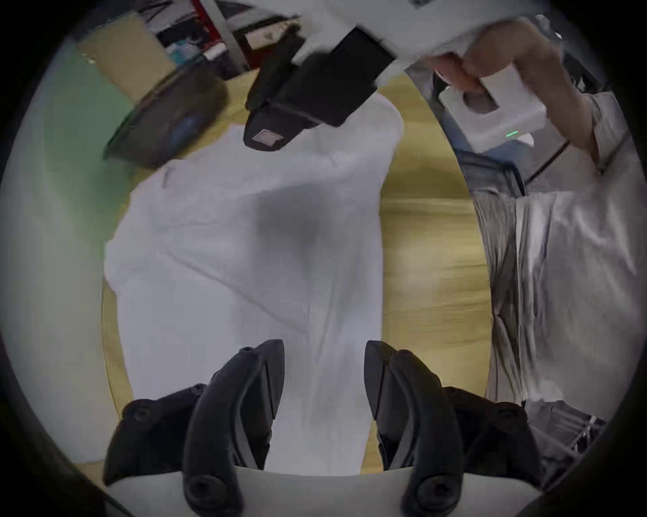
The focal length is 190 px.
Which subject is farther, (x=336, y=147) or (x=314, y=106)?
(x=336, y=147)

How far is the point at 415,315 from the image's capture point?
0.16m

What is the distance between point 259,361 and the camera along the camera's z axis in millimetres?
85

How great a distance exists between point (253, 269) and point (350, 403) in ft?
0.58

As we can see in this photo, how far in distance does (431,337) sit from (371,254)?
10.2cm

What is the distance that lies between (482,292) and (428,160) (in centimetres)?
16.8

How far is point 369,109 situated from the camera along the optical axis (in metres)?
0.23

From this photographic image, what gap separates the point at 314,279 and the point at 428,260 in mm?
117

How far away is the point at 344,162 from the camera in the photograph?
21.4 centimetres

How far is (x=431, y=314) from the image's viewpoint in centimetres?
16.1

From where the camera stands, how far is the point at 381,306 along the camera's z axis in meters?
0.17

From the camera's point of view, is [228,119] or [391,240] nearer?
[391,240]

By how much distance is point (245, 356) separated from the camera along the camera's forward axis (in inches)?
3.48

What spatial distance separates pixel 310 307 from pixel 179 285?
7.58 inches

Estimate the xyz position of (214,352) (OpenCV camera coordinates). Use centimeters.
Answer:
(-13.2, 11.3, 19.0)

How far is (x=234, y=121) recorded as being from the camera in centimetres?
28.7

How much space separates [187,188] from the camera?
26.2cm

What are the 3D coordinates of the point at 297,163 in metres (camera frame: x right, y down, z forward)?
(-0.034, -0.124, 0.226)

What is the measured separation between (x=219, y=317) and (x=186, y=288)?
0.07 meters

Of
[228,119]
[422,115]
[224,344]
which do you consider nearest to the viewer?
[224,344]

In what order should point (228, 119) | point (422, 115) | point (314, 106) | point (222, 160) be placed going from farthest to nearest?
point (228, 119), point (222, 160), point (422, 115), point (314, 106)

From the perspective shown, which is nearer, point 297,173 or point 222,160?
point 297,173

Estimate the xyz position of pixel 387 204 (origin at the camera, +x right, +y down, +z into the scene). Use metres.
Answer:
(0.068, -0.059, 0.194)
